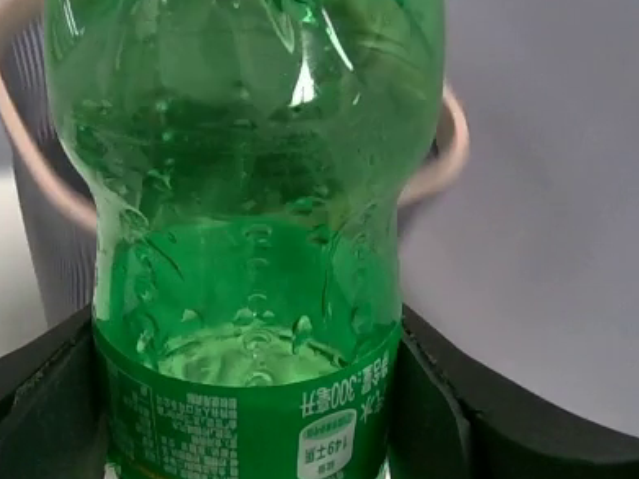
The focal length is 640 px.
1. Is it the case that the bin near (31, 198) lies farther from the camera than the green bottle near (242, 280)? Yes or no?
Yes.
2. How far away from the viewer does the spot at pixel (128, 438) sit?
Roughly 10.6 centimeters.
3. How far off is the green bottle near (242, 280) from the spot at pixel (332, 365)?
Roughly 1.9 centimeters.
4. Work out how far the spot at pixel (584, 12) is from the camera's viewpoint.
Roughly 44.4 centimeters.
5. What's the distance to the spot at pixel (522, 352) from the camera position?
Roughly 53.9 centimeters.
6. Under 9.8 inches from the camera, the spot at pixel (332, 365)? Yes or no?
Yes.
